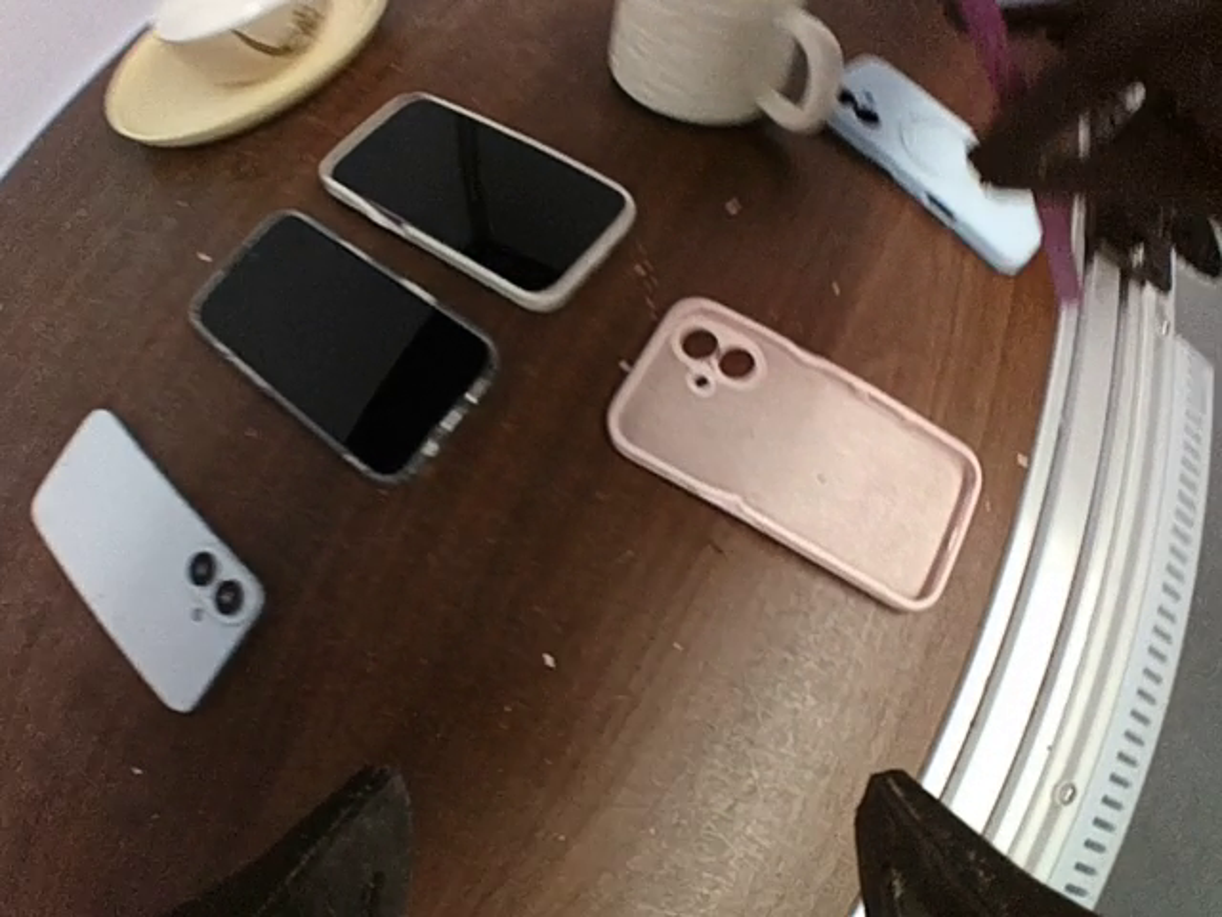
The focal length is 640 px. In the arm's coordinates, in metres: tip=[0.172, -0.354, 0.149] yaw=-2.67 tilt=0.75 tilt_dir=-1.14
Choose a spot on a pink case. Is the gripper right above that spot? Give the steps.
Pink case: pixel (793, 449)
Going straight down, the gripper lands at: (619, 742)
Offset right in the picture ~ 0.069 m
Offset up in the picture ~ 0.115 m
Picture right, in the arm's axes = (cos(yaw), sin(yaw)) = (cos(-2.67), sin(-2.67)) = (-0.891, -0.454)
Picture up, in the arm's axes = (-sin(yaw), cos(yaw)) = (0.454, -0.891)
Move = offset right * picture right + offset up * picture up = 0.069 * (-0.891, -0.454) + 0.115 * (0.454, -0.891) = (-0.009, -0.134) m
New position = tip + move = (0.172, -0.354) + (-0.009, -0.134) = (0.163, -0.488) m
Length of the move = sqrt((-0.009)**2 + (-0.134)**2) = 0.134 m
Lined up (within 0.02 m)? 0.134 >= 0.02, so no
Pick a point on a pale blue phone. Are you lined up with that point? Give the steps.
Pale blue phone: pixel (959, 178)
Going straight down, the gripper lands at: (619, 742)
Offset right in the picture ~ 0.182 m
Offset up in the picture ~ 0.274 m
Picture right, in the arm's axes = (cos(yaw), sin(yaw)) = (cos(-2.67), sin(-2.67)) = (-0.891, -0.454)
Picture up, in the arm's axes = (-sin(yaw), cos(yaw)) = (0.454, -0.891)
Move = offset right * picture right + offset up * picture up = 0.182 * (-0.891, -0.454) + 0.274 * (0.454, -0.891) = (-0.038, -0.327) m
New position = tip + move = (0.172, -0.354) + (-0.038, -0.327) = (0.134, -0.681) m
Length of the move = sqrt((-0.038)**2 + (-0.327)**2) = 0.329 m
Lined up (within 0.02 m)? 0.329 >= 0.02, so no
